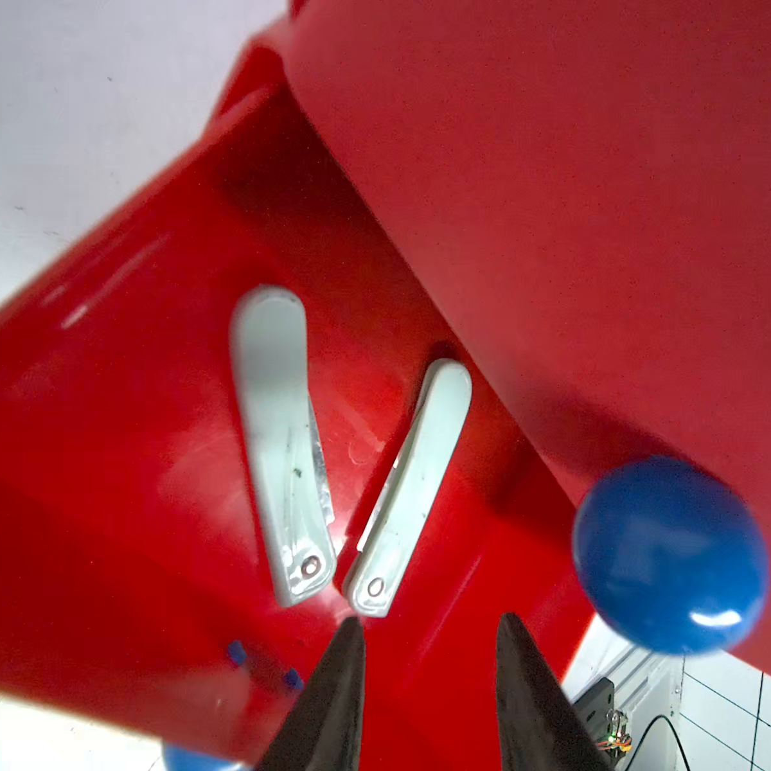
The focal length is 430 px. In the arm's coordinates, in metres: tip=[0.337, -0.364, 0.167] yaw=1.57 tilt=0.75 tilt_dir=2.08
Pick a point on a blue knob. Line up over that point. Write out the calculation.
Blue knob: pixel (669, 544)
Spot straight below the gripper: (290, 526)
Error right in the picture ~ 0.011 m
Error up in the picture ~ 0.033 m, ignoring height (the point only appears below the landing spot because of the viewpoint)
Picture right, in the arm's axes = (cos(yaw), sin(yaw)) = (cos(1.57), sin(1.57)) = (0.001, 1.000)
Picture up, in the arm's axes = (-sin(yaw), cos(yaw)) = (-1.000, 0.001)
Move = error right * picture right + error up * picture up = 0.011 * (0.001, 1.000) + 0.033 * (-1.000, 0.001) = (-0.033, 0.011) m
New position = tip + move = (0.337, -0.364) + (-0.033, 0.011) = (0.304, -0.353) m
Distance to move = sqrt((-0.033)**2 + 0.011**2) = 0.035 m
Lined up before the move (within 0.02 m)? 0.035 >= 0.02, so no
